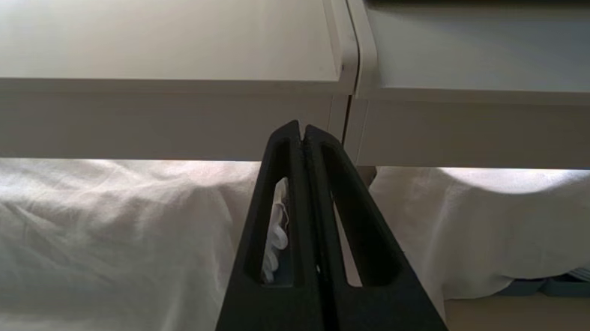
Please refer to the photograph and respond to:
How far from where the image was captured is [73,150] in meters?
0.465

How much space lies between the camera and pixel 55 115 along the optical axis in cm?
43.4

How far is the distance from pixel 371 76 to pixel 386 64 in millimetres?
42

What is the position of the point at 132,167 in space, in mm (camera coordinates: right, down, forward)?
(-254, 3, 751)

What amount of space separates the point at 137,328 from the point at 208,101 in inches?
19.29

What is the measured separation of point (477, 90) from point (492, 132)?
0.055 metres

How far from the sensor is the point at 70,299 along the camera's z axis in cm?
76.0

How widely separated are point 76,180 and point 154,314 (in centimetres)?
24.2

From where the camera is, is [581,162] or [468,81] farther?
[581,162]

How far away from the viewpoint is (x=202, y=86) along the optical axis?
0.421m

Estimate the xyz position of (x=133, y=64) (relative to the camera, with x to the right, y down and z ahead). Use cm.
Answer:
(-14.4, -9.0, 42.7)

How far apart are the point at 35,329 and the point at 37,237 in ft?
0.518

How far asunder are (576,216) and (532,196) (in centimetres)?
8.2

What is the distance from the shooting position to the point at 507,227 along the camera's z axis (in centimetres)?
74.8

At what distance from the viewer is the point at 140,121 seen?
0.445m

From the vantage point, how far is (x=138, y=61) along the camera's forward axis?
432 mm

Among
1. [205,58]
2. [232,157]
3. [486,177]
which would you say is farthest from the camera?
[486,177]

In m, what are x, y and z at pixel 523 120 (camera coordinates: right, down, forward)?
(0.205, -0.040, 0.461)

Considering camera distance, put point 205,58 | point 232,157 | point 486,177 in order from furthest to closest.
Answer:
point 486,177 → point 232,157 → point 205,58

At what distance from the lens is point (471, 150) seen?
0.488m

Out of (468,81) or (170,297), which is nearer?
(468,81)

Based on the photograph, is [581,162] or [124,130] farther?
[581,162]

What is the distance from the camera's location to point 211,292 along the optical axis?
744 millimetres
